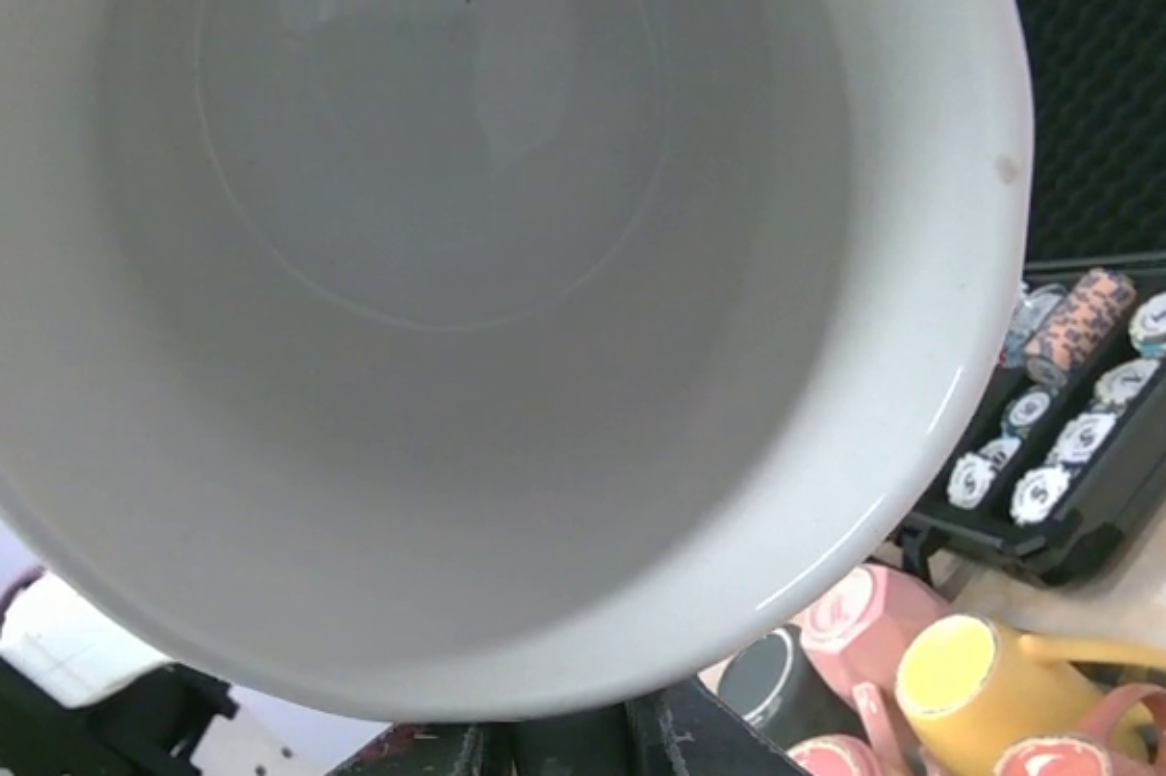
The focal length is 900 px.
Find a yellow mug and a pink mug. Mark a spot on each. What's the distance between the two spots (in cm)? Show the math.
Yellow mug: pixel (994, 687), depth: about 39.1 cm
Pink mug: pixel (867, 618), depth: about 47.2 cm
Difference in the image plane: about 3.8 cm
Depth difference = 47.2 - 39.1 = 8.1 cm
Total distance = sqrt(difference in the image plane^2 + depth difference^2) = sqrt(3.8^2 + 8.1^2) = 8.9 cm
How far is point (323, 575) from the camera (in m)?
0.106
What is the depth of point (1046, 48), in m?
0.618
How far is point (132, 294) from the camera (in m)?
0.107
